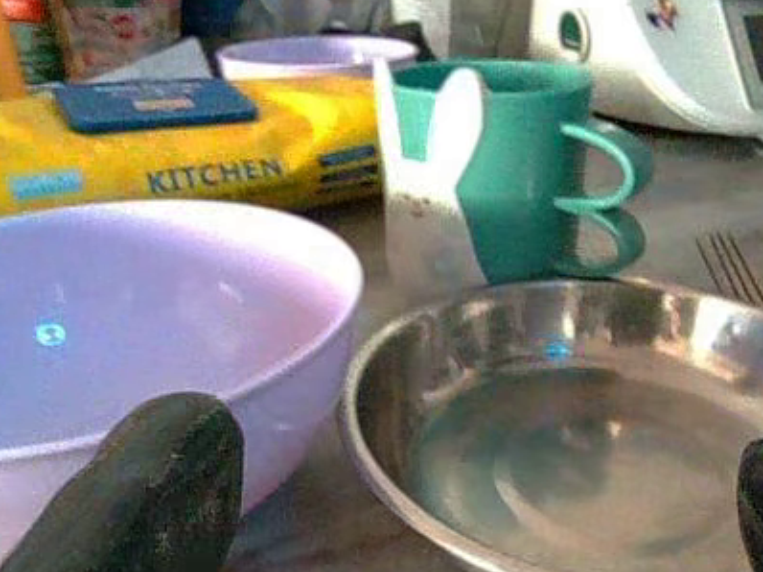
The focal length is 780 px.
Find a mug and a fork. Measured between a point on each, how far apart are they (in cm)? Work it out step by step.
Mug: pixel (484, 139), depth ≈ 26.0 cm
Fork: pixel (723, 256), depth ≈ 37.3 cm
Offset in the image plane ≈ 12.3 cm
Depth offset = 37.3 - 26.0 = 11.3 cm
Straight-line distance = √(offset in the image plane² + depth offset²) = √(12.3² + 11.3²) = 16.7 cm
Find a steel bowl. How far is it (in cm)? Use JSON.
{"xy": [556, 429], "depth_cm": 23.6}
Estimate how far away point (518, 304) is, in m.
0.266
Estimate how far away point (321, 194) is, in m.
0.391
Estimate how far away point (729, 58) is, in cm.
51.9
